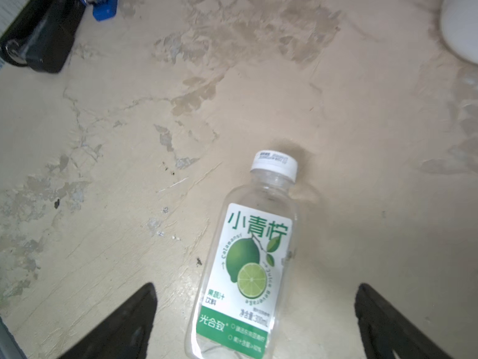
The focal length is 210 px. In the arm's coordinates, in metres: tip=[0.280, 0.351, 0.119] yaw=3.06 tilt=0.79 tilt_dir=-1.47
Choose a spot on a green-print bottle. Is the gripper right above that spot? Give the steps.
Green-print bottle: at (234, 318)
Spot straight below the gripper: (269, 283)
Offset right in the picture: about -0.025 m
Offset up in the picture: about -0.022 m
Picture right, in the arm's axes = (cos(yaw), sin(yaw)) = (cos(3.06), sin(3.06)) = (-0.997, 0.082)
Picture up, in the arm's axes = (-sin(yaw), cos(yaw)) = (-0.082, -0.997)
Move = offset right * picture right + offset up * picture up = -0.025 * (-0.997, 0.082) + (-0.022) * (-0.082, -0.997) = (0.027, 0.020) m
Target = tip + move = (0.280, 0.351) + (0.027, 0.020) = (0.307, 0.371) m
Length of the move = sqrt(0.027^2 + 0.020^2) = 0.034 m
Lined up (within 0.02 m)? 0.034 >= 0.02, so no
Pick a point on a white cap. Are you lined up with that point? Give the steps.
White cap: at (275, 161)
Spot straight below the gripper: (269, 283)
Offset right in the picture: about 0.007 m
Offset up in the picture: about 0.086 m
Picture right, in the arm's axes = (cos(yaw), sin(yaw)) = (cos(3.06), sin(3.06)) = (-0.997, 0.082)
Picture up, in the arm's axes = (-sin(yaw), cos(yaw)) = (-0.082, -0.997)
Move = offset right * picture right + offset up * picture up = 0.007 * (-0.997, 0.082) + 0.086 * (-0.082, -0.997) = (-0.014, -0.085) m
Target = tip + move = (0.280, 0.351) + (-0.014, -0.085) = (0.266, 0.266) m
Length of the move = sqrt((-0.014)^2 + (-0.085)^2) = 0.086 m
Lined up (within 0.02 m)? 0.086 >= 0.02, so no
